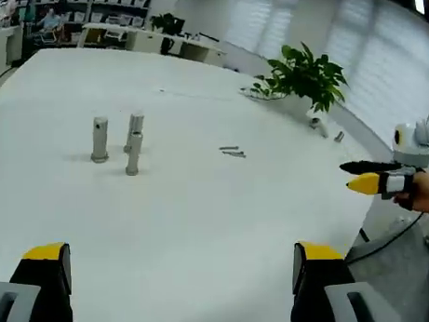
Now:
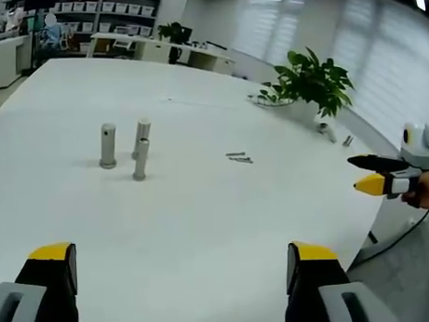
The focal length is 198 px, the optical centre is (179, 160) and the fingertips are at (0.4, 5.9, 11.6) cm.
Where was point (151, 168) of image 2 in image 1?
[144, 163]
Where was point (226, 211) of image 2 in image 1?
[218, 206]
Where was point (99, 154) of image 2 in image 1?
[90, 148]
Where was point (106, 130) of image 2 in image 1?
[98, 123]
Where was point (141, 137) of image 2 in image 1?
[134, 130]
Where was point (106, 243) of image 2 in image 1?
[98, 239]
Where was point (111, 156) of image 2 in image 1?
[103, 150]
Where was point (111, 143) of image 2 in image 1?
[103, 137]
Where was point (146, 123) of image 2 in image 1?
[139, 115]
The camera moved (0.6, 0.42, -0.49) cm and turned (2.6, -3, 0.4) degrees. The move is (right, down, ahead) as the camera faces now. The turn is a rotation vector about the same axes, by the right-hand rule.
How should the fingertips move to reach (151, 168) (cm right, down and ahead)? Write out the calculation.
Match in image 1: (144, 163)
Lens distortion: small
Corrected for the turn = (144, 163) rotated by (-2.6, 3, -0.4) degrees = (155, 172)
Parallax in x = 155 - 151 = 4 px, too small to triangulate
Estimated depth ≈ 30.3 cm
Right of the camera = (x - centre x) * depth / focal length = (151 - 179) * 30.3 / 198 = -4.3 cm
Down from the camera = (y - centre y) * depth / focal length = (168 - 160) * 30.3 / 198 = 1.2 cm
Offset = (right, down, depth) - fingertips = (-4.3, 1.2, 30.3) - (0.4, 5.9, 11.6) = (-4.7, -4.7, 18.7) cm
Between the fingers? no
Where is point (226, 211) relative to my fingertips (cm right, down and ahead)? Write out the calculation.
Match in image 1: (218, 206)
Lens distortion: small
Corrected for the turn = (218, 206) rotated by (-2.6, 3, -0.4) degrees = (230, 216)
Parallax in y = 216 - 211 = 5 px, too small to triangulate
Estimated depth ≈ 26.7 cm
Right of the camera ≈ 6.7 cm
Down from the camera ≈ 7.2 cm
Offset = (right, down, depth) - fingertips = (6.7, 7.2, 26.7) - (0.4, 5.9, 11.6) = (6.3, 1.3, 15.1) cm
Between the fingers? no
